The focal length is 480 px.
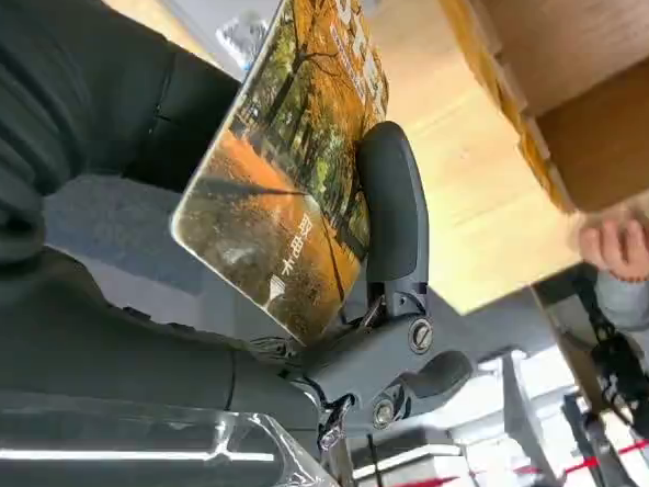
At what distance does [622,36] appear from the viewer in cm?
20.6

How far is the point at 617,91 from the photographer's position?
223mm

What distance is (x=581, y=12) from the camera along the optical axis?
0.20m

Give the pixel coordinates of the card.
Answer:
[282,192]

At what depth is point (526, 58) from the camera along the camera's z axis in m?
0.21
